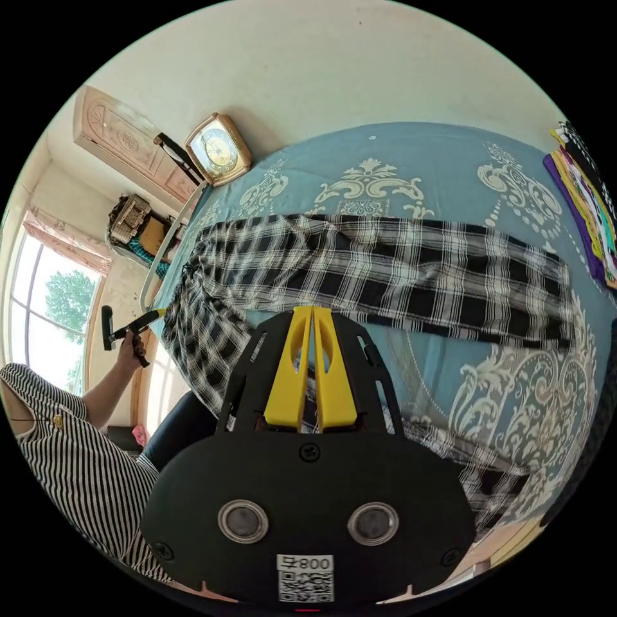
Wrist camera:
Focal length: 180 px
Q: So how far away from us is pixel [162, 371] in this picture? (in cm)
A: 150.4 cm
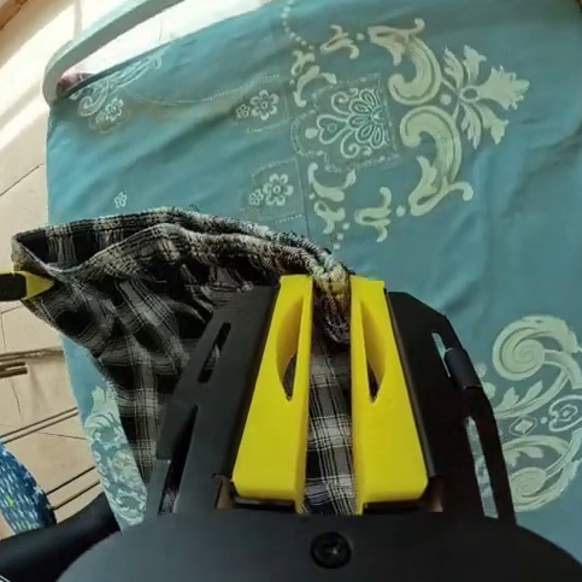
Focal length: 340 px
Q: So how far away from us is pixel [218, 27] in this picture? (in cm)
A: 33.8 cm
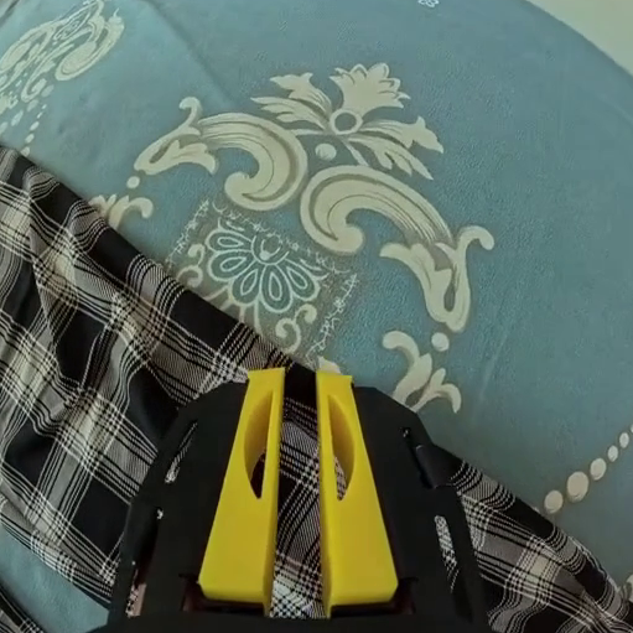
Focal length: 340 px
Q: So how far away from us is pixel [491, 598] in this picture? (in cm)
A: 12.7 cm
